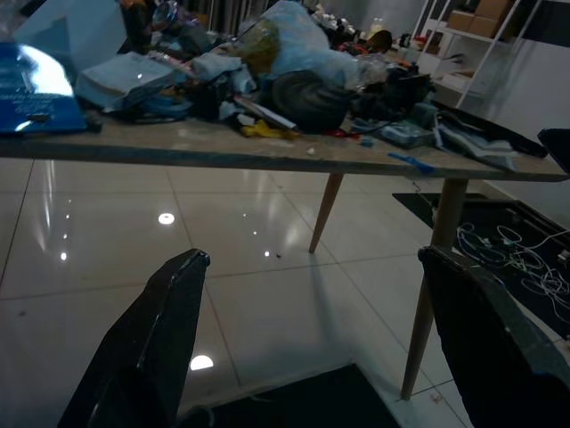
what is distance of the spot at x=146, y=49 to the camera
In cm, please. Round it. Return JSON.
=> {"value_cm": 60}
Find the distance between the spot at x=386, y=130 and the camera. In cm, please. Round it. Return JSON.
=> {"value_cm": 58}
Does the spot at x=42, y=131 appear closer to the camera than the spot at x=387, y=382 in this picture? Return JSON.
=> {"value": true}
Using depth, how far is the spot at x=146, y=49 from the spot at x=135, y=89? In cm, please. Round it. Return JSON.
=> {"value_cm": 24}
